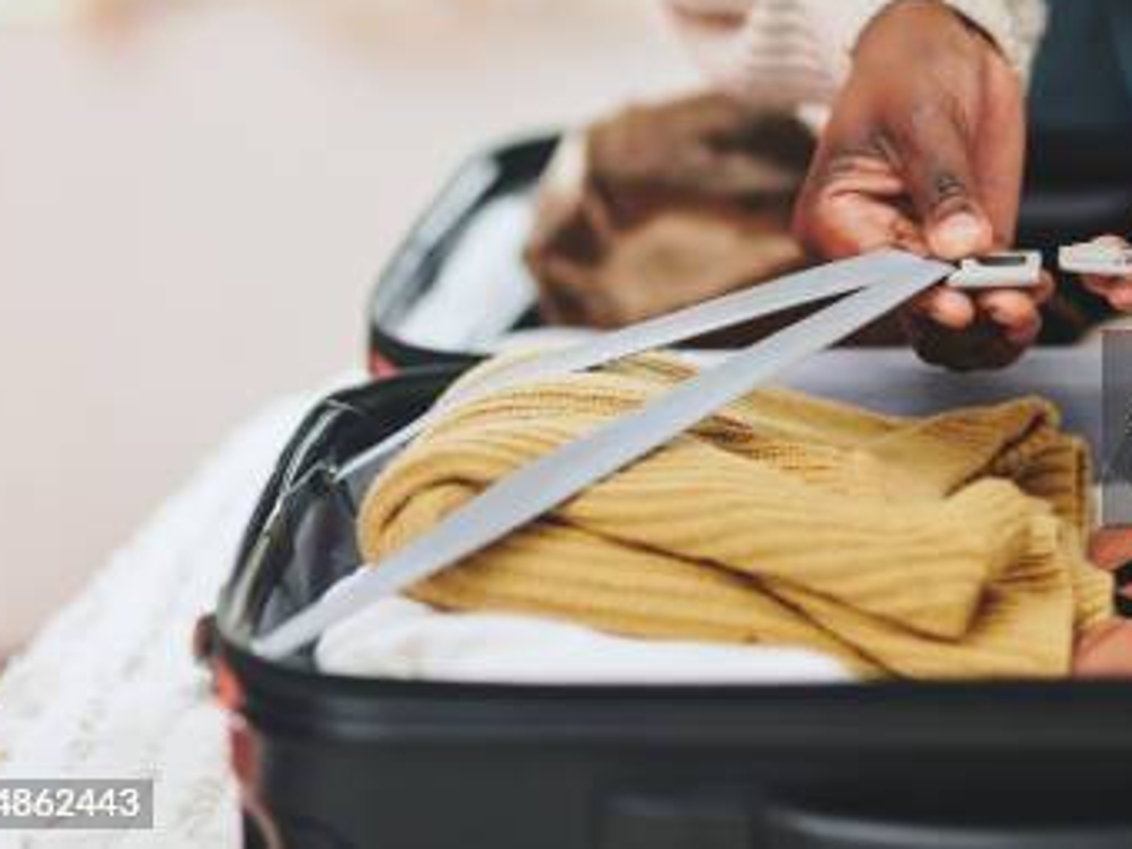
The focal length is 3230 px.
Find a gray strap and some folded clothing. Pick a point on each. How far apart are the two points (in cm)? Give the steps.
Gray strap: at (600, 457), depth: about 123.7 cm
Folded clothing: at (774, 524), depth: about 122.1 cm
Offset across the image: about 7.1 cm
Depth offset = 123.7 - 122.1 = 1.6 cm
Distance = sqrt(offset across the image^2 + depth offset^2) = sqrt(7.1^2 + 1.6^2) = 7.3 cm
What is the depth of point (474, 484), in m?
1.252
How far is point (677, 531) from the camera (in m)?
1.228
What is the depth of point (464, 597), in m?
1.229
